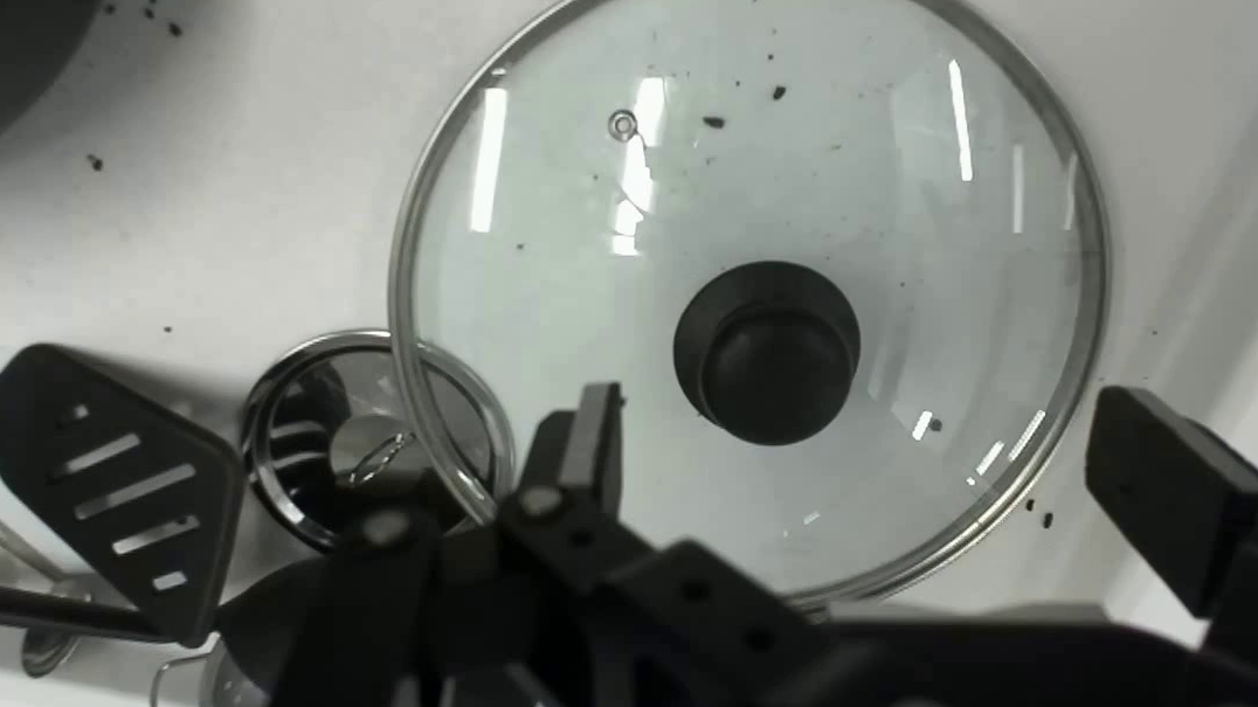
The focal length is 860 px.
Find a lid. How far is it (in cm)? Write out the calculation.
Pixel: (754, 203)
Edge pixels: (447, 112), (1081, 387)
Apparent size = √((1081 − 447)² + (387 − 112)²) = 691 px
Real size ≈ 24.7 cm
Depth = focal length × real size / apparent size = 860 × 24.7 / 691 = 30.7 cm
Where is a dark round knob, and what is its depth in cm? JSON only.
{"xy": [769, 335], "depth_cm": 25.3}
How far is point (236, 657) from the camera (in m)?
0.291
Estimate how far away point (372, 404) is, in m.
0.320
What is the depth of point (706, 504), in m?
0.340
